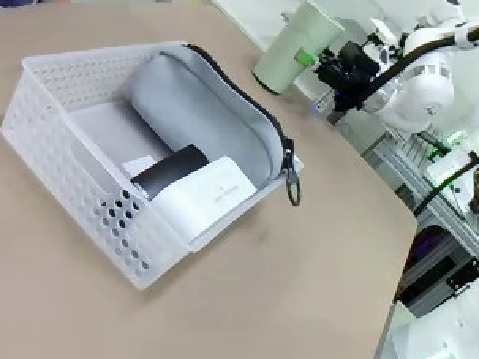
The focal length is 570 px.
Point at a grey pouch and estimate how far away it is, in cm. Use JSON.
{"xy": [184, 95], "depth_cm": 61.1}
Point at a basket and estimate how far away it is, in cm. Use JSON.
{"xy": [71, 124], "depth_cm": 41.7}
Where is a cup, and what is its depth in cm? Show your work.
Pixel: (310, 32)
Opposite edges: (280, 33), (311, 64)
Size in pixels = sqrt((311 - 280)**2 + (64 - 33)**2) = 44 px
Physical size ~ 7.6 cm
Distance = focal length * physical size / size in pixels = 570 * 7.6 / 44 = 98.5 cm
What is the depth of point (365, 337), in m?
0.683
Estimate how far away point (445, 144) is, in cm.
207.3
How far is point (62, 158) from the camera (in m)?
0.439
